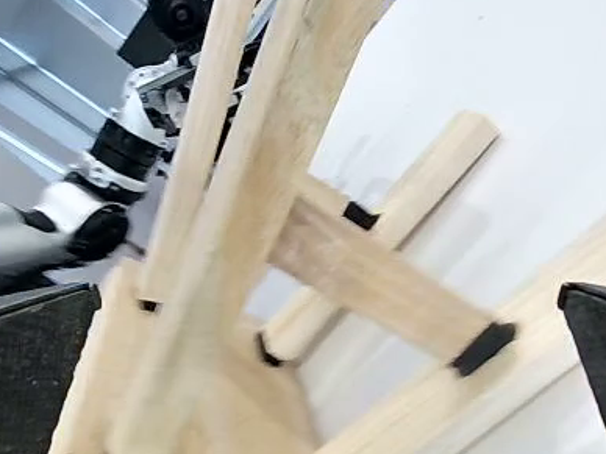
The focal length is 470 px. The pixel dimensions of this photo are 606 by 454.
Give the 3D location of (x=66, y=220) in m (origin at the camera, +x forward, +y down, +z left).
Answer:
(0.503, -0.005, 0.239)

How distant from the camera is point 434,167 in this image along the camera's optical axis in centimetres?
33.6

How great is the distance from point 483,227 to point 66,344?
0.26 meters

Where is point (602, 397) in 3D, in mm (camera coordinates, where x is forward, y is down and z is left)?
(81, 31, -54)

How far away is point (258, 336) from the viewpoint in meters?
0.36

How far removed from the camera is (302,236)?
0.570ft

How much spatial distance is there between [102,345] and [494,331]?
7.12 inches

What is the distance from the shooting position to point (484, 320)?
19.3cm

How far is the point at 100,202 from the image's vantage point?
512mm

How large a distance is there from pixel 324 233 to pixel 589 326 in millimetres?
103

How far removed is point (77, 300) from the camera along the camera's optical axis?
94mm

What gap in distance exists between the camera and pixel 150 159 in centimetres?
52.1

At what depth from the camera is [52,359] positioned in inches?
3.35

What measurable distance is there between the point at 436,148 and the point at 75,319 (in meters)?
0.29

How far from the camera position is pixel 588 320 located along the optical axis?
85 mm

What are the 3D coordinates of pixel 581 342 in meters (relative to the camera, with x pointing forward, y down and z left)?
(0.088, 0.022, -0.054)

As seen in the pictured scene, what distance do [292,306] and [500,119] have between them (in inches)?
8.12

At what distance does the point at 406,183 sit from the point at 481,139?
5.9 cm
